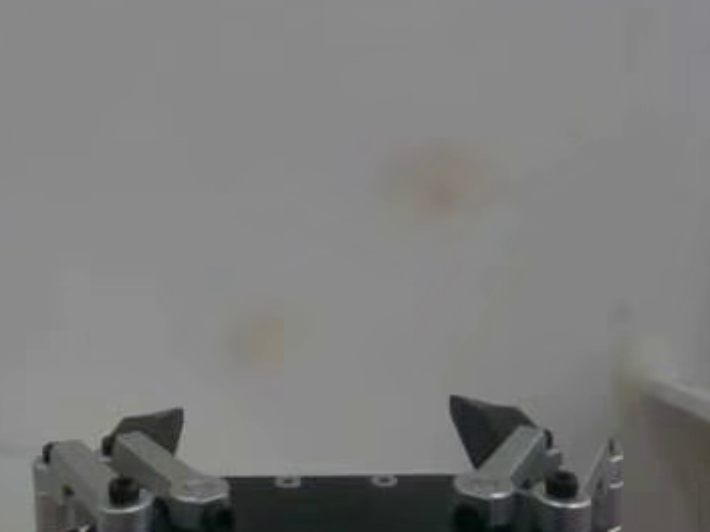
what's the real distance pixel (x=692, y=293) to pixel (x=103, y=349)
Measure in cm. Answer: Roughly 60 centimeters.
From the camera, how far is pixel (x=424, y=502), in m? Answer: Looks like 0.16 meters.
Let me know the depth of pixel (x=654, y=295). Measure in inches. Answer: Maybe 28 inches.
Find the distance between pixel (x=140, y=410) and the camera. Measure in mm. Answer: 635 millimeters, roughly.
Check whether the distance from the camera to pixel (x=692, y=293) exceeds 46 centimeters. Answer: yes
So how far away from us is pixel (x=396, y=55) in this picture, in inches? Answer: 26 inches.
